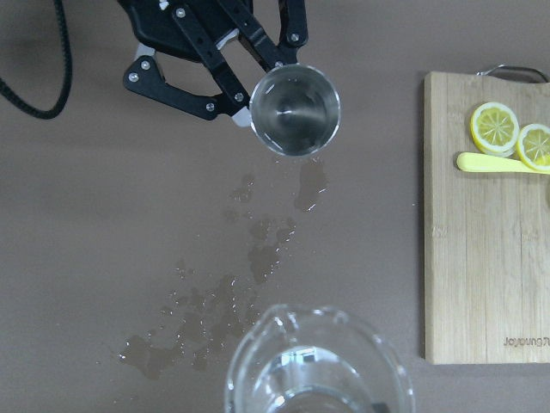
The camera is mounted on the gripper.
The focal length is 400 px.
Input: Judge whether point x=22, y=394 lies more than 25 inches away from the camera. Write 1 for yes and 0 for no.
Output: 0
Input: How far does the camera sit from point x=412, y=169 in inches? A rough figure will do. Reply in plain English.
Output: From the viewpoint of this photo, point x=412, y=169 is 18 inches away.
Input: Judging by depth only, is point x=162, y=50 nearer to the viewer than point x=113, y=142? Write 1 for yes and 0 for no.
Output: 1
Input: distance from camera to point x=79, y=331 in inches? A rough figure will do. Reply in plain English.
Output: From the lens, point x=79, y=331 is about 16 inches away.
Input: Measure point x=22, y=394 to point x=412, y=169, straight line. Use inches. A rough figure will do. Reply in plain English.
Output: As the crow flies, point x=22, y=394 to point x=412, y=169 is 19 inches.
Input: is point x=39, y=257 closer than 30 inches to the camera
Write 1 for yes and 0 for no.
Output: 1
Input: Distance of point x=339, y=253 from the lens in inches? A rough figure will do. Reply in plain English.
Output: Point x=339, y=253 lies at roughly 18 inches from the camera.
